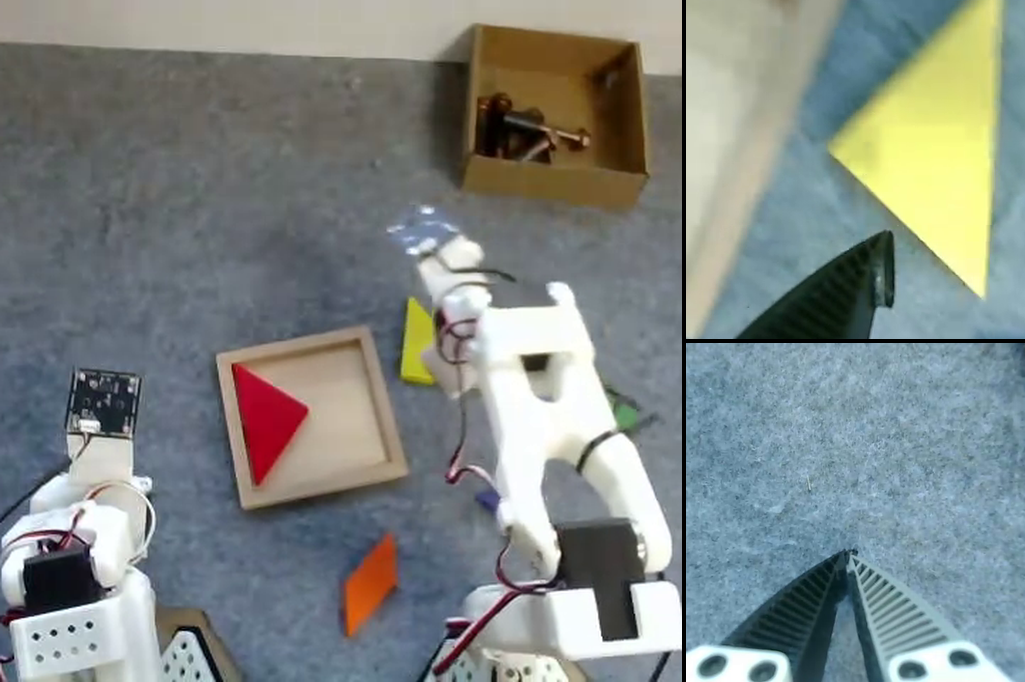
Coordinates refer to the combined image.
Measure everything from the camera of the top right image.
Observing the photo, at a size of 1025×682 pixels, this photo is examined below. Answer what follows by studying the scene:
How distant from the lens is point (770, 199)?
0.154 m

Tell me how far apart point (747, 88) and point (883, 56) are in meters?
0.041

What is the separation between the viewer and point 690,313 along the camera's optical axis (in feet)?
0.515

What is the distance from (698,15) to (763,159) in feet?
0.143

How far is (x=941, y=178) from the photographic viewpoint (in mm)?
145

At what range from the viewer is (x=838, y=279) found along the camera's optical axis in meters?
0.103

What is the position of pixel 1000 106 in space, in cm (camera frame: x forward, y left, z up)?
(14.3, -4.6, 2.0)

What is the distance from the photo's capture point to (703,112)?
0.480ft

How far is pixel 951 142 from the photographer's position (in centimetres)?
14.2

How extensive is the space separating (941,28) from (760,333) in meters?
0.097

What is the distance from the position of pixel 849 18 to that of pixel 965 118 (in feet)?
0.150

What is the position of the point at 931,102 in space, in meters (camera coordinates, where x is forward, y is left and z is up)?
(0.139, -0.023, 0.020)

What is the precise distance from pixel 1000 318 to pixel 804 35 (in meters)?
0.115

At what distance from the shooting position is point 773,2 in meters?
0.137

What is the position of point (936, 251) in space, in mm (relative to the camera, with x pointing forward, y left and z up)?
(151, -26, -27)

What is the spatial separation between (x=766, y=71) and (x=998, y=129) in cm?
7.2

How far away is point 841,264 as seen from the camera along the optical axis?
0.353 ft

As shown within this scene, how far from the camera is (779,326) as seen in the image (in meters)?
0.091
